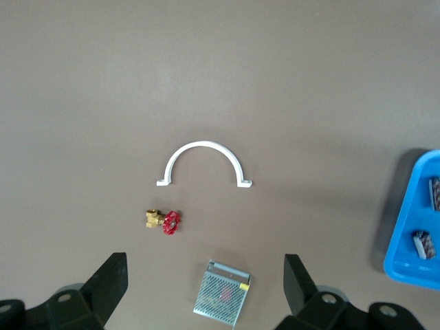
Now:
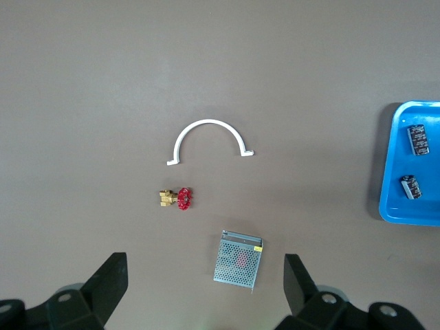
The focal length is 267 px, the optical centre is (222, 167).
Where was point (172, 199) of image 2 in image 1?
[159, 221]
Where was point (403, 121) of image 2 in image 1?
[427, 170]
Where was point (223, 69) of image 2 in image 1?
[228, 87]
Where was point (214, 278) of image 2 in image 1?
[195, 310]
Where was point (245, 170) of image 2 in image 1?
[241, 201]
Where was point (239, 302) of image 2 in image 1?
out of view
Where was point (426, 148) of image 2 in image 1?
out of view
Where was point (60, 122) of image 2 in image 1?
[49, 124]
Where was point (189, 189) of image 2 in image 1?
[178, 212]
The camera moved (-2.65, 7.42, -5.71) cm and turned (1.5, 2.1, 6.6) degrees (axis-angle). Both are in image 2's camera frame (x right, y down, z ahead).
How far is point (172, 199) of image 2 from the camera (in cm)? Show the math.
Match in image 1: (159, 221)
Lens distortion: small
Corrected for the turn = (159, 221) rotated by (-1.5, -2.1, -6.6) degrees = (155, 236)
Parallax in y = 236 − 199 = 37 px
Pixels from centre = 236 − 167 = 69 px
Depth = (focal length × move down − pixels from centre × move ahead) / parallax = (267 × 7.42 − 69 × (-5.71)) / 37 = (1981.14 − (-393.99)) / 37 = 2375.13 / 37 = 64.2 cm
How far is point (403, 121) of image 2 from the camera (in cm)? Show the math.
Match in image 1: (427, 170)
Lens distortion: small
Corrected for the turn = (427, 170) rotated by (-1.5, -2.1, -6.6) degrees = (411, 154)
Parallax in y = 154 − 121 = 33 px
Pixels from centre = 154 − 167 = -13 px
Depth = (focal length × move down − pixels from centre × move ahead) / parallax = (267 × 7.42 − (-13) × (-5.71)) / 33 = (1981.14 − 74.23) / 33 = 1906.91 / 33 = 57.8 cm
